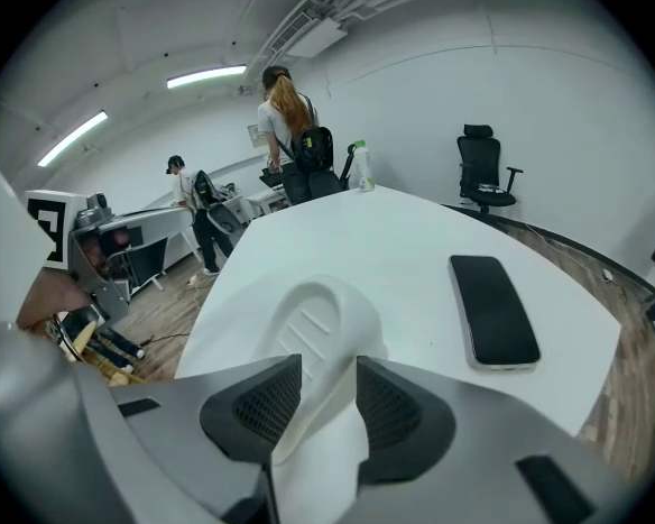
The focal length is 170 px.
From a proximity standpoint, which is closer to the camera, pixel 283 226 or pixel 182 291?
pixel 283 226

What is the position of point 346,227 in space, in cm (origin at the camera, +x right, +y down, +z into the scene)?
(4.7, -8.8, 42.4)

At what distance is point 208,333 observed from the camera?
0.775ft

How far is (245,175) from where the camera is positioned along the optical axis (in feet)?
11.105

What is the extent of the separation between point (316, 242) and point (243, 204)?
13.024ft

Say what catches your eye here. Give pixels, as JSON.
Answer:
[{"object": "soap dish", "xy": [306, 327]}]

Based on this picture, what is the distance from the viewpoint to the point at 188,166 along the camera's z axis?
2575mm

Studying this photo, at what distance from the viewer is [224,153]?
2.933 meters

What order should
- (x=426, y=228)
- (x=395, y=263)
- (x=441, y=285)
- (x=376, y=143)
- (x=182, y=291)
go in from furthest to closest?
(x=376, y=143) > (x=182, y=291) > (x=426, y=228) > (x=395, y=263) > (x=441, y=285)

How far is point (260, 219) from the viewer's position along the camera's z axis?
0.689m

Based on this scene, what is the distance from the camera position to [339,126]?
261.7 centimetres

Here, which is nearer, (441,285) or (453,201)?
(441,285)

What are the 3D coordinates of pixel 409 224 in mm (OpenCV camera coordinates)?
(190, -87, 365)

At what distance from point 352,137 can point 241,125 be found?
244.2 cm

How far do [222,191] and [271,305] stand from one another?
369.9cm

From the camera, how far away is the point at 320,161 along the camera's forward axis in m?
0.957

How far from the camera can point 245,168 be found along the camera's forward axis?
3333mm

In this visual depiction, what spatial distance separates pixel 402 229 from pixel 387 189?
1.180 feet
